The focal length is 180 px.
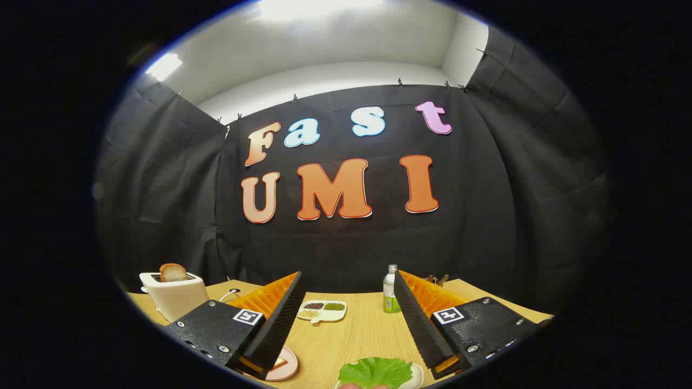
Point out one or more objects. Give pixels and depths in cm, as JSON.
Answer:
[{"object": "counter", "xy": [368, 329], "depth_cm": 35.6}]

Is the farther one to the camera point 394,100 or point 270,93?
point 270,93

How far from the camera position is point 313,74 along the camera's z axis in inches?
48.30

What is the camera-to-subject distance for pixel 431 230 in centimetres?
76.4

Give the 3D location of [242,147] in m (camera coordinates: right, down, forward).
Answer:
(-0.837, -0.472, 1.117)

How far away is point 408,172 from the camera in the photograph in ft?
2.748

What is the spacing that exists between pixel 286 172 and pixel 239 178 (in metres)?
0.406

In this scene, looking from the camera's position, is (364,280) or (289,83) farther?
(289,83)

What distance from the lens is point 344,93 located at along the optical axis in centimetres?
106.5

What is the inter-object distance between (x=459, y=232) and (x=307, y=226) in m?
0.750

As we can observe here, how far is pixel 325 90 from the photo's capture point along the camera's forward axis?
115.5 centimetres

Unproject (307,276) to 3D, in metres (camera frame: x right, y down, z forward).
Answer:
(-0.225, 0.435, 0.806)

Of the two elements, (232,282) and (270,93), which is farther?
(270,93)

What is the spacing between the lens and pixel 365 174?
34.05 inches

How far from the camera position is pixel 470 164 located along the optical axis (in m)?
0.790

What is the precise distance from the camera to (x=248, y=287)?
654 mm

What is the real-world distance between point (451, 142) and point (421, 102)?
1.279ft

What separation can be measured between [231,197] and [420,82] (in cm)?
172.1
